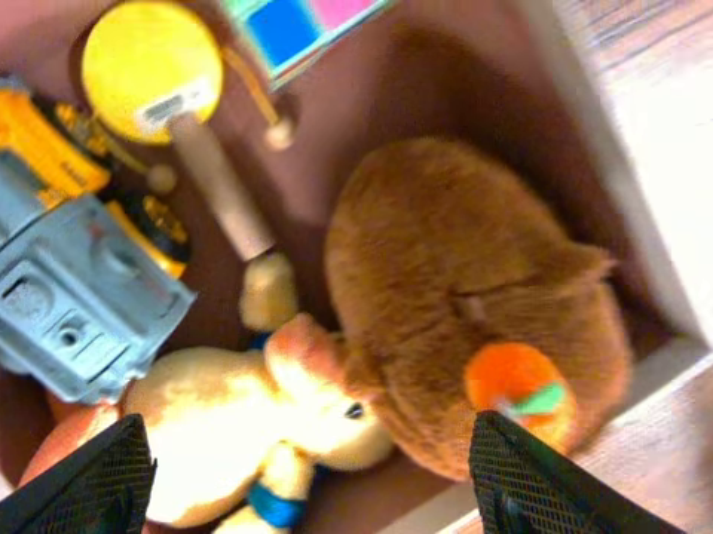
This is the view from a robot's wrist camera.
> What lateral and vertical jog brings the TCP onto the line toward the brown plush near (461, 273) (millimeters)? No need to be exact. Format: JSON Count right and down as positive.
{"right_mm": 40, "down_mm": -14}
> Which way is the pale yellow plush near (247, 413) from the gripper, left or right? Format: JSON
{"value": "left"}
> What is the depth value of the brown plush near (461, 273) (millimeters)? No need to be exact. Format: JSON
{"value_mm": 129}
